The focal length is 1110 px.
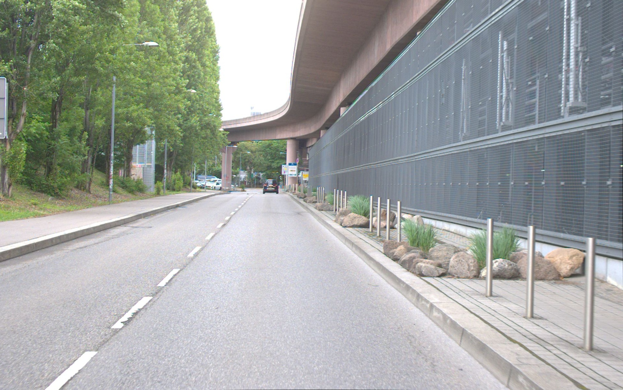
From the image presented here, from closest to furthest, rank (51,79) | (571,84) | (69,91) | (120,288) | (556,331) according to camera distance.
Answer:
(556,331), (120,288), (571,84), (51,79), (69,91)

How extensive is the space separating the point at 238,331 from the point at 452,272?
524cm

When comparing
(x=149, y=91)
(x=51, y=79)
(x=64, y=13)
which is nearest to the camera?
(x=64, y=13)

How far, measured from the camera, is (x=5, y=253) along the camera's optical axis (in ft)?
66.0

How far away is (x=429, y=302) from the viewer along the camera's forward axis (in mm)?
12835

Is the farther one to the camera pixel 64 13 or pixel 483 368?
pixel 64 13

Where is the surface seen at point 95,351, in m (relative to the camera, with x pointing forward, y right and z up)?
(9.95, -1.91, -1.42)

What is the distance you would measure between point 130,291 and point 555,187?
298 inches

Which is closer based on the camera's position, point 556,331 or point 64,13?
point 556,331

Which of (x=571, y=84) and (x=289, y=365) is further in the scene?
(x=571, y=84)

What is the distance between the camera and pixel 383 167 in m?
52.0

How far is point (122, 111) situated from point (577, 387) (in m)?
55.2

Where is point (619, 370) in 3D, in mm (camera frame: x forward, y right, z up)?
(8318, 2323, -1332)

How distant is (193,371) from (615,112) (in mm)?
9095

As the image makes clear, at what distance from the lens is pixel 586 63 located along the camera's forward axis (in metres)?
17.3

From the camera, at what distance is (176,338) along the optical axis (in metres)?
10.8

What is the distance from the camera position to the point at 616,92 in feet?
50.2

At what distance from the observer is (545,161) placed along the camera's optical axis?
1941cm

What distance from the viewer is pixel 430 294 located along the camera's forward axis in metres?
13.4

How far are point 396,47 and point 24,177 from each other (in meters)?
20.5

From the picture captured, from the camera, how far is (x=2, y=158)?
49668 millimetres

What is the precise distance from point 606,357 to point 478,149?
57.2 feet

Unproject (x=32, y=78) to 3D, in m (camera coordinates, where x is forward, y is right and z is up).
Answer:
(41.53, -10.36, 4.16)
